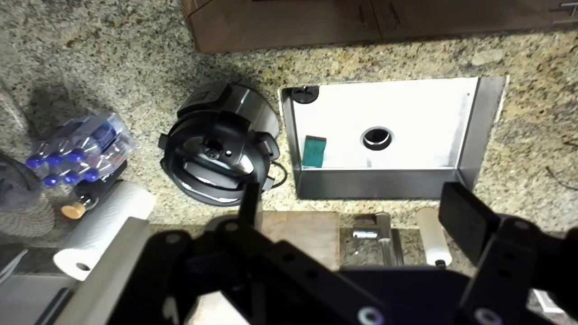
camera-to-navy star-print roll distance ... no navy star-print roll in this image
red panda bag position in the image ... red panda bag not visible
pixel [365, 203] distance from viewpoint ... 101.2 cm
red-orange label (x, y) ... not found
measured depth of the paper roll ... 91.9 cm
